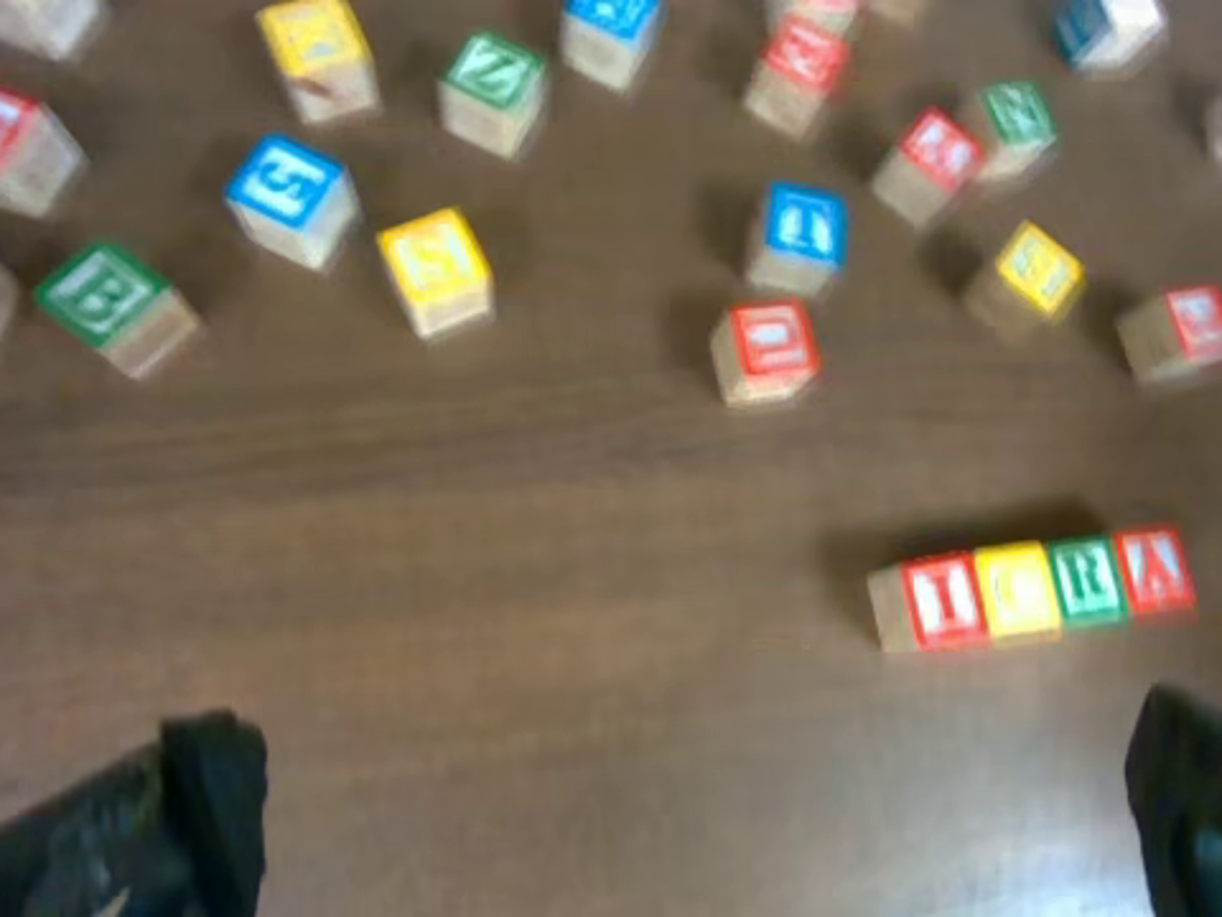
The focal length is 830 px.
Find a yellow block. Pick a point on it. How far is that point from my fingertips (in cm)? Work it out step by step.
Where the fingertips would meet: at (662, 752), depth ~ 9.5 cm
Yellow block: at (1011, 569), depth ~ 31.0 cm
Ahead = object depth - fingertip depth = 31.0 - 9.5 = 21.5 cm
Right of the fingertips ~ 12.9 cm
Down from the fingertips ~ 0.7 cm
Straight-line distance = sqrt(ahead**2 + right**2 + down**2) = sqrt(21.5**2 + 12.9**2 + 0.7**2) = 25.1 cm
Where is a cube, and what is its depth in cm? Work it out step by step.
Pixel: (105, 296)
Edges: (90, 347), (149, 271)
Size in the image = sqrt((149 - 90)**2 + (347 - 271)**2) = 96 px
Real size ~ 3.2 cm
Distance = focal length * real size / size in the image = 830 * 3.2 / 96 = 27.7 cm
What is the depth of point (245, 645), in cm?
28.2
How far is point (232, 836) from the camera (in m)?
0.088
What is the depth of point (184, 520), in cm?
28.8
